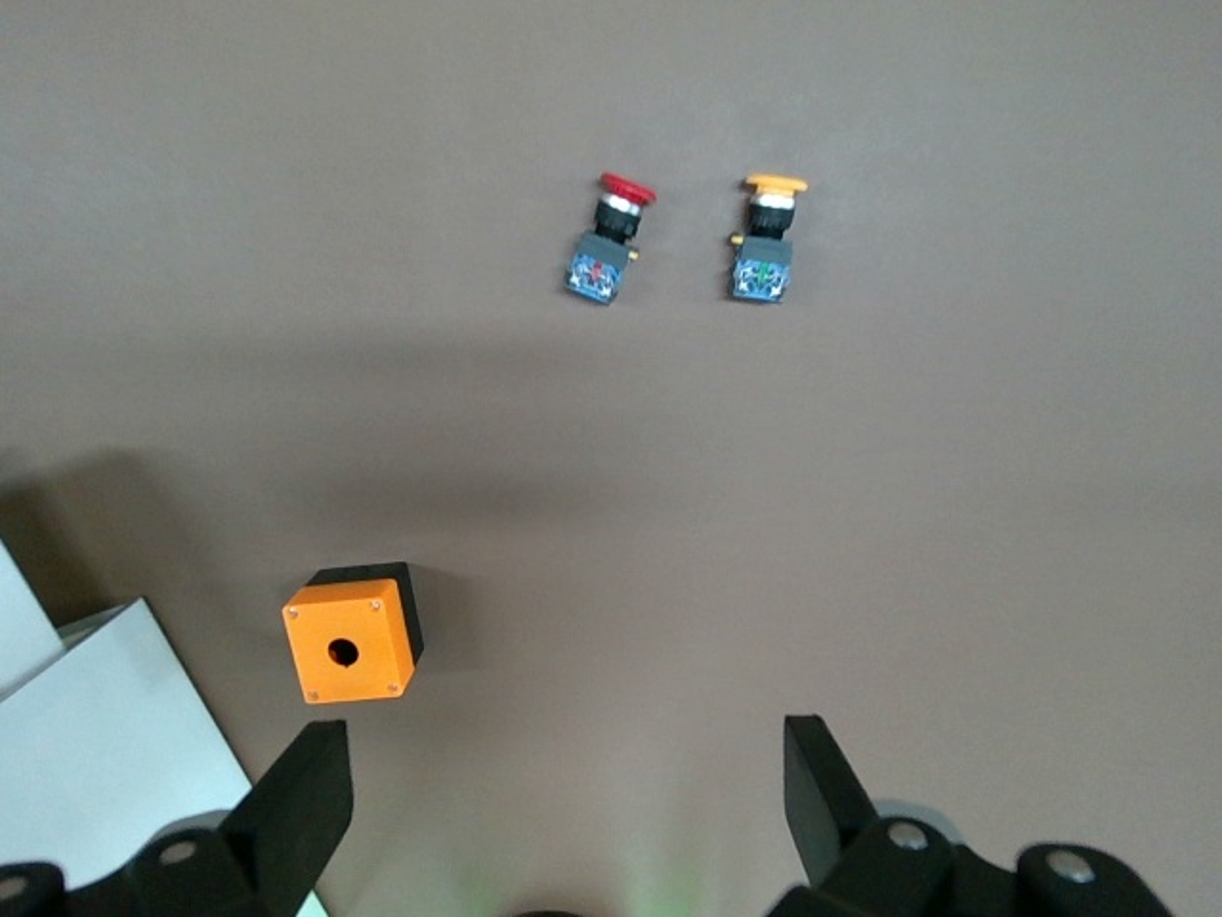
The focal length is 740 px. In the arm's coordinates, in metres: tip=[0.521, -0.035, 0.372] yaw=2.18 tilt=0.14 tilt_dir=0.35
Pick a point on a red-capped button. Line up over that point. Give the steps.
Red-capped button: pixel (608, 239)
Where the gripper would land: (614, 411)
Error right in the image ≈ -0.003 m
Error up in the image ≈ 0.117 m
Image right, in the arm's axes = (cos(yaw), sin(yaw)) = (cos(2.18), sin(2.18)) = (-0.572, 0.820)
Image up, in the arm's axes = (-sin(yaw), cos(yaw)) = (-0.820, -0.572)
Move = error right × image right + error up × image up = -0.003 × (-0.572, 0.820) + 0.117 × (-0.820, -0.572) = (-0.094, -0.069) m
Goal = tip + move = (0.521, -0.035) + (-0.094, -0.069) = (0.427, -0.104) m
Length of the move = √((-0.094)² + (-0.069)²) = 0.117 m
Lined up before moving (within 0.02 m)? 0.117 ≥ 0.02, so no
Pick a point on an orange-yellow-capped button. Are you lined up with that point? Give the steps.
Orange-yellow-capped button: pixel (766, 239)
Where the gripper would land: (614, 411)
Error right in the image ≈ 0.099 m
Error up in the image ≈ 0.116 m
Image right, in the arm's axes = (cos(yaw), sin(yaw)) = (cos(2.18), sin(2.18)) = (-0.572, 0.820)
Image up, in the arm's axes = (-sin(yaw), cos(yaw)) = (-0.820, -0.572)
Move = error right × image right + error up × image up = 0.099 × (-0.572, 0.820) + 0.116 × (-0.820, -0.572) = (-0.152, 0.015) m
Goal = tip + move = (0.521, -0.035) + (-0.152, 0.015) = (0.369, -0.020) m
Length of the move = √((-0.152)² + 0.015²) = 0.153 m
Lined up (within 0.02 m)? 0.153 ≥ 0.02, so no
